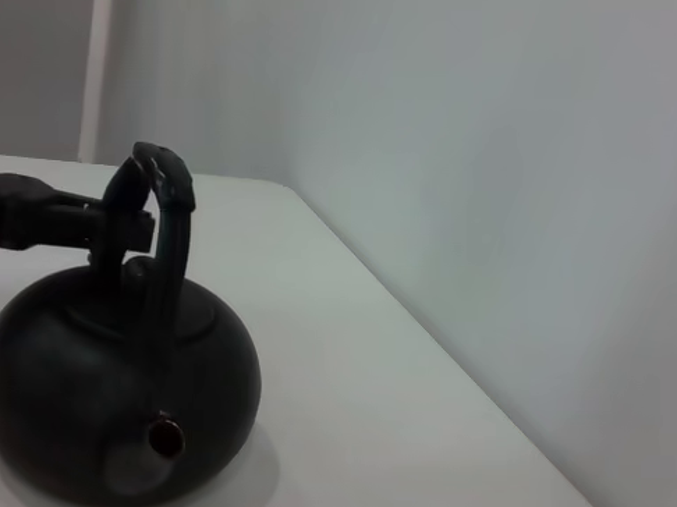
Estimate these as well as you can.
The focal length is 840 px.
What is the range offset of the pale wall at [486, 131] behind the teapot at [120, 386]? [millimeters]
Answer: 227 mm
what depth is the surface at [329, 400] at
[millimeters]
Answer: 504 mm
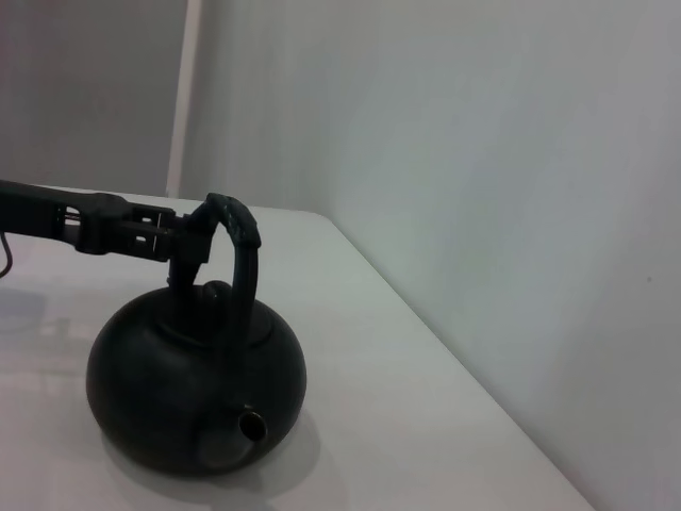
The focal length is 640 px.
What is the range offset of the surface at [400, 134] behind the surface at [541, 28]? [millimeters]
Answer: 190 mm
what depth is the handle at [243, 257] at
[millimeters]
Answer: 324 mm
